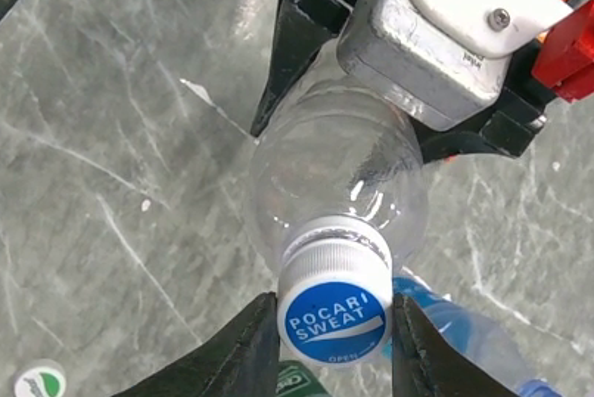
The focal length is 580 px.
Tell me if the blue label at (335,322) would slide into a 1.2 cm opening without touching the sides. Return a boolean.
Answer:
False
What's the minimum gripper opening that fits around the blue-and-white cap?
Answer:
2.6 cm
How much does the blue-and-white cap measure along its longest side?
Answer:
3.7 cm
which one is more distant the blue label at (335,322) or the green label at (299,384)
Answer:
The green label
